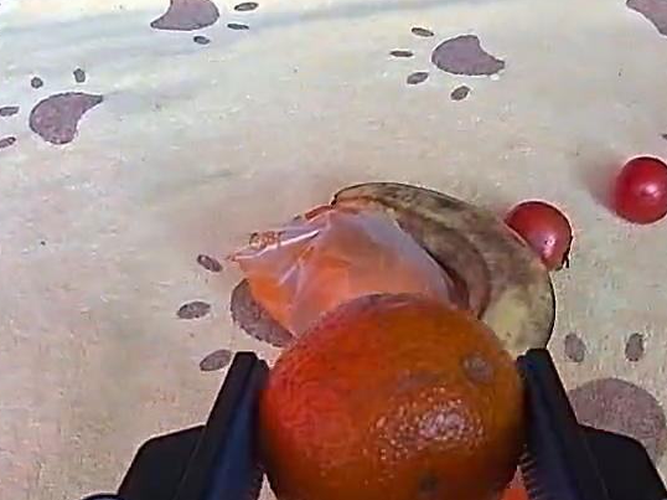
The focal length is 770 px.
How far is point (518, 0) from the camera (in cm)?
47.5
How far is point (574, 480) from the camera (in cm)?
8.5
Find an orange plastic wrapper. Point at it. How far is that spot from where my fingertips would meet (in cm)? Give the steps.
Where the fingertips would meet: pixel (390, 376), depth ≈ 13.1 cm
Orange plastic wrapper: pixel (332, 256), depth ≈ 25.8 cm
Ahead = object depth − fingertip depth = 25.8 − 13.1 = 12.7 cm
Right of the fingertips ≈ -2.0 cm
Down from the fingertips ≈ -0.8 cm
Straight-line distance = √(ahead² + right² + down²) = √(12.7² + (-2.0)² + (-0.8)²) = 12.9 cm
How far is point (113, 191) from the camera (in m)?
0.342
